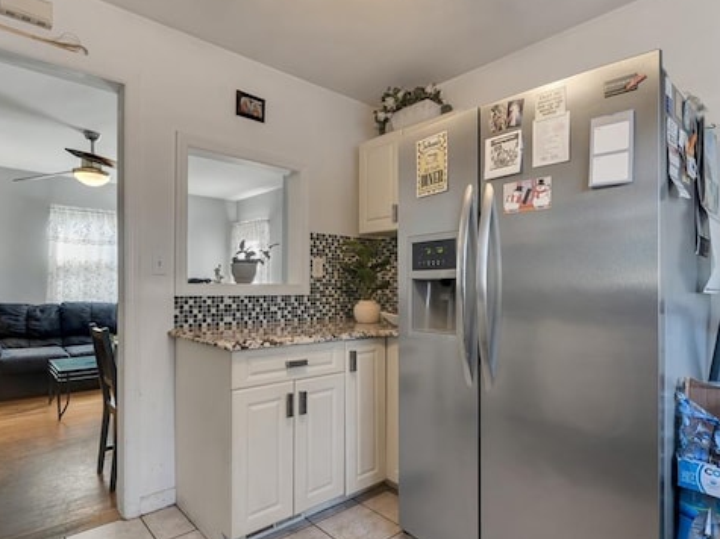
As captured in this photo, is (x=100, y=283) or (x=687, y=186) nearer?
(x=687, y=186)

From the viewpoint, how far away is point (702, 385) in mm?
1390

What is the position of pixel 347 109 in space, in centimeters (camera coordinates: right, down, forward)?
(-9, -112, 302)

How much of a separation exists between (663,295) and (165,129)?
220 centimetres

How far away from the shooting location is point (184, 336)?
2.00 m

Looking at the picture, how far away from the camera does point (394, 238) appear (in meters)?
3.06

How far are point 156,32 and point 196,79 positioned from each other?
27 centimetres

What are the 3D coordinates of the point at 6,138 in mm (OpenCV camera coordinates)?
(-3373, -1250, 3892)

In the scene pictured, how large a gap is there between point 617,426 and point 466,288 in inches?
24.1

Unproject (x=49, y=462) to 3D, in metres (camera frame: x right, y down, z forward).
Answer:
(-1.97, 1.23, 2.57)

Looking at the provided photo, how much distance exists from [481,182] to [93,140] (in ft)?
12.2

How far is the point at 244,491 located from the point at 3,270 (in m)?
4.91

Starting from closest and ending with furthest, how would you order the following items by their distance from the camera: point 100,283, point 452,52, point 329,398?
point 329,398 < point 452,52 < point 100,283

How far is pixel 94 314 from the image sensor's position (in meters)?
4.96

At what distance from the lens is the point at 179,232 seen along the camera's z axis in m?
2.19

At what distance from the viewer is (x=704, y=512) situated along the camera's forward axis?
129 cm

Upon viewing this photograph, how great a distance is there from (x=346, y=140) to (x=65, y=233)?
4.29 metres

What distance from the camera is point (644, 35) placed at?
2.08m

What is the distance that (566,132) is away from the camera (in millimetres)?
1402

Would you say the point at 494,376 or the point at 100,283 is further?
the point at 100,283

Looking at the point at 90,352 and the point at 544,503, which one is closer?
the point at 544,503

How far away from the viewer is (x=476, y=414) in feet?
5.23

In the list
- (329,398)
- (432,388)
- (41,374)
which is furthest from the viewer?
(41,374)
